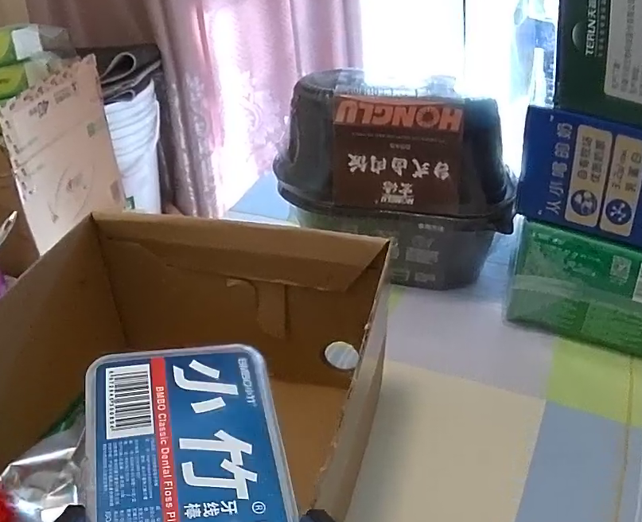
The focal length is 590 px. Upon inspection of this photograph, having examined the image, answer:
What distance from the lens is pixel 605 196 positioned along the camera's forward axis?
405mm

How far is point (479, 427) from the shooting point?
39.3cm

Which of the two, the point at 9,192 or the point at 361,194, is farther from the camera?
the point at 9,192

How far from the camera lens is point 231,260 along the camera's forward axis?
0.378 metres

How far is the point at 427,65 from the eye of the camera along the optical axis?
1.537 meters

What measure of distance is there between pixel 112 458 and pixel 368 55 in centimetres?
144.2

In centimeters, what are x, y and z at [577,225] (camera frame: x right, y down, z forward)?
(19.6, -3.4, 42.5)

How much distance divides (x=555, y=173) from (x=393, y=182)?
0.414 ft

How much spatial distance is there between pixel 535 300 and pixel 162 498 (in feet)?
1.317

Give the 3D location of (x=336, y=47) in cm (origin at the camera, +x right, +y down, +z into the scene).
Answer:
(5.8, -53.5, 143.0)

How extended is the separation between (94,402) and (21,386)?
233mm

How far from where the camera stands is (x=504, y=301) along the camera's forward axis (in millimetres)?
504

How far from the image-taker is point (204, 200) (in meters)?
1.682

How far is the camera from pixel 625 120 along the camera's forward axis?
0.373 m

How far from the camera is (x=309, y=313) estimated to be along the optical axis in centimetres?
38.7

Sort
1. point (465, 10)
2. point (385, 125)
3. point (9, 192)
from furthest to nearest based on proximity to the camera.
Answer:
point (465, 10)
point (9, 192)
point (385, 125)

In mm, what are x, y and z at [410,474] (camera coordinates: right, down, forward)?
(61, 132, 361)

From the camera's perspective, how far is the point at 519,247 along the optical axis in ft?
1.482

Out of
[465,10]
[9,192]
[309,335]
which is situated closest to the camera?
[309,335]

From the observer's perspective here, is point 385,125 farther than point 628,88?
Yes

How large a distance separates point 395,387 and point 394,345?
4.7 centimetres

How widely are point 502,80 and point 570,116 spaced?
1.375m
